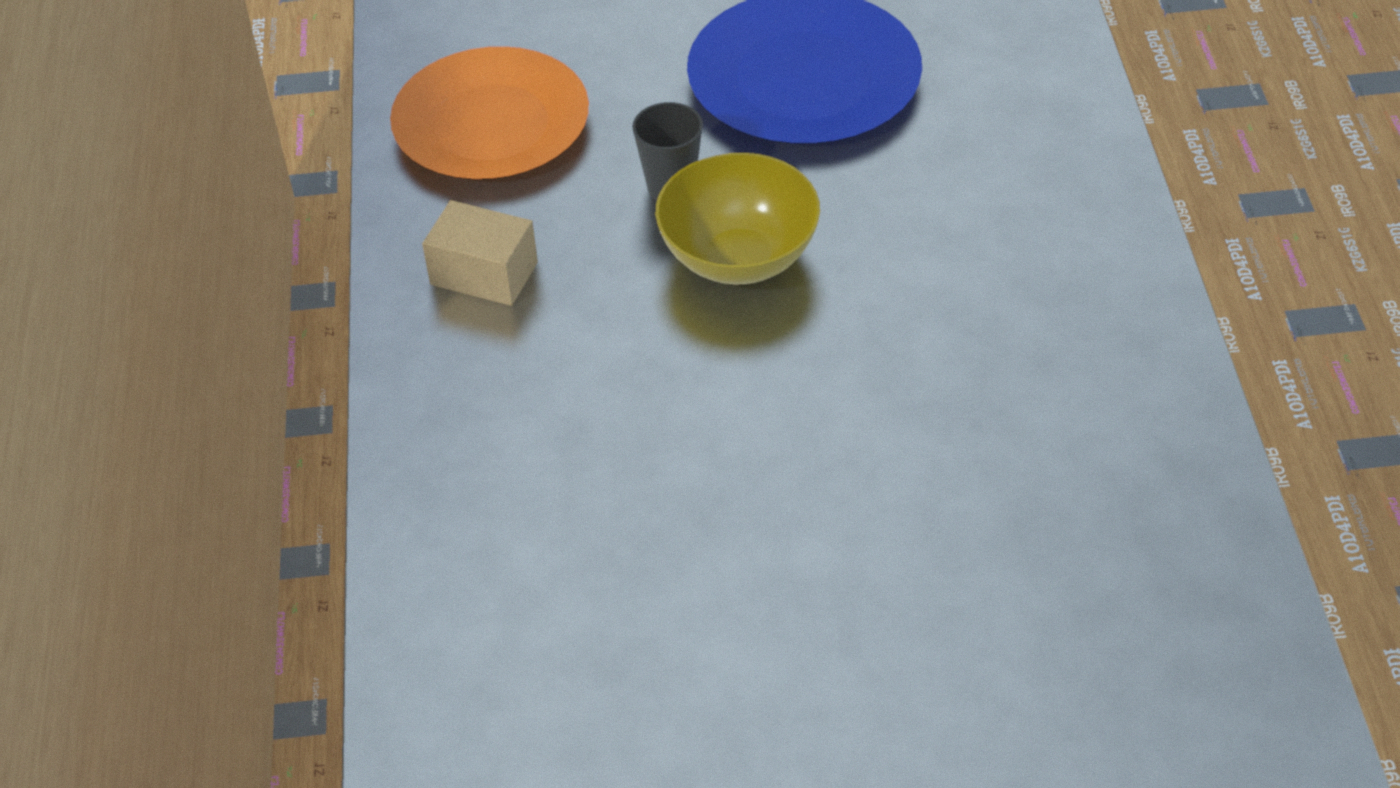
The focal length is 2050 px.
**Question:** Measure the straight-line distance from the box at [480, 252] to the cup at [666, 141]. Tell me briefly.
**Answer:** Approximately 0.25m.

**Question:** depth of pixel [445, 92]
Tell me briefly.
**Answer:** 2.26m from the camera.

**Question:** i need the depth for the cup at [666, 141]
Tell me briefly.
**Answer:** Around 2.15m.

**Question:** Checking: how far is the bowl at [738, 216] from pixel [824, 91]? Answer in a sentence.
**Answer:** I get 0.22m.

